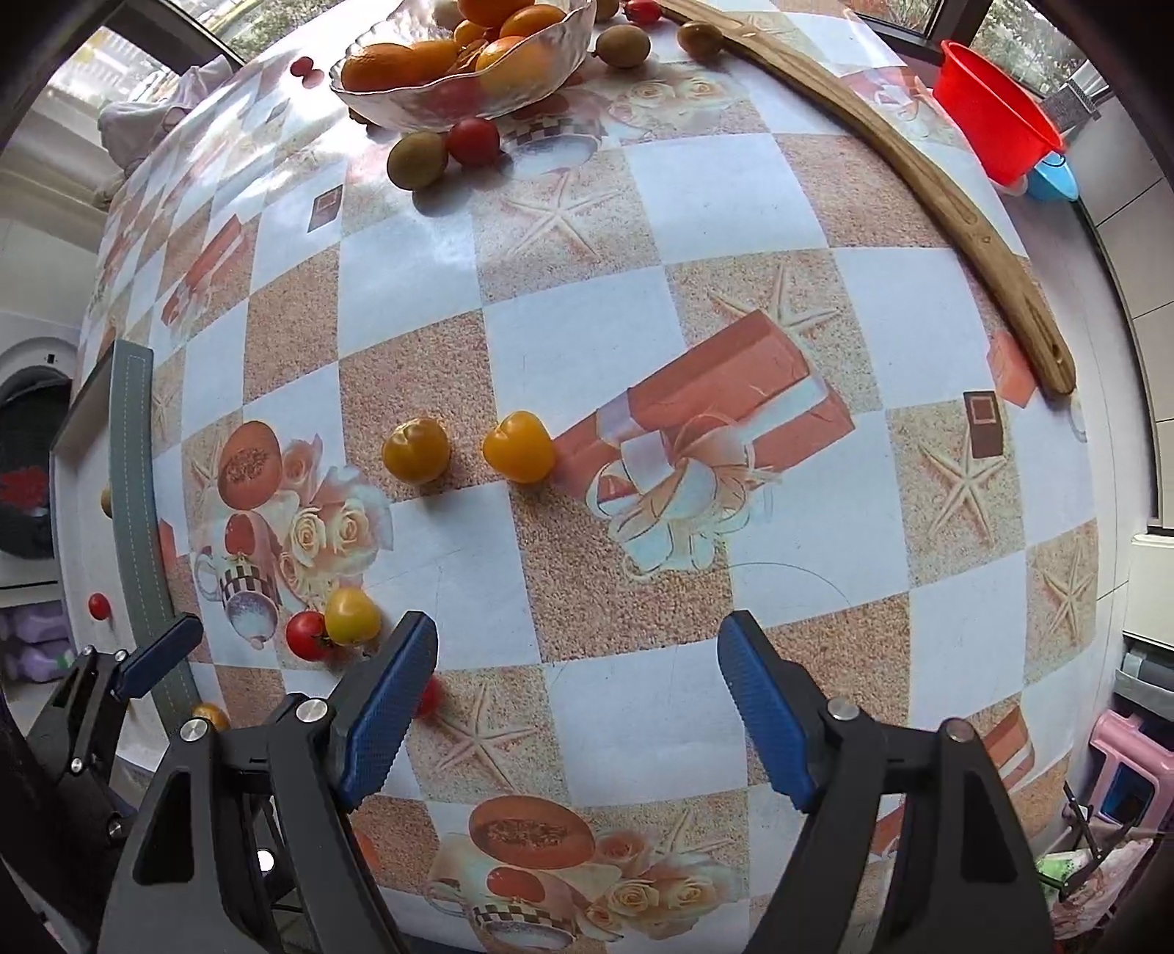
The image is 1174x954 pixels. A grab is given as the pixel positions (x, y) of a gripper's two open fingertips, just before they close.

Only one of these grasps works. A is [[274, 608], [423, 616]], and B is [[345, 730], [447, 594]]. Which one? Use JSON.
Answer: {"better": "A", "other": "misses"}

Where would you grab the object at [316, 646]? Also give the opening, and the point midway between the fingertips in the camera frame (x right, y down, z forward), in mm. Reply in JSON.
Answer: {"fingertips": [[319, 572], [362, 671]], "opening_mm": 44, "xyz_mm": [-94, 48, 158]}

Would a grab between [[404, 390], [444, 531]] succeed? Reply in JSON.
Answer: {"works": true}

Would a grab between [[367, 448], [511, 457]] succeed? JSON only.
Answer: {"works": false, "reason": "blocked"}

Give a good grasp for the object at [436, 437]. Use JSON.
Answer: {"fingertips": [[416, 514], [442, 389]]}

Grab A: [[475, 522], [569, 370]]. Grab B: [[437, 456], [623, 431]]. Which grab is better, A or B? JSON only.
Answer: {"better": "A", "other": "blocked"}

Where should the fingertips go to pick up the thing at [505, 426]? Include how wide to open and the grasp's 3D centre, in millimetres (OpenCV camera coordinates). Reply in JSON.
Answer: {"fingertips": [[501, 511], [550, 388]], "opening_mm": 43, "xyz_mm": [-16, -17, 144]}

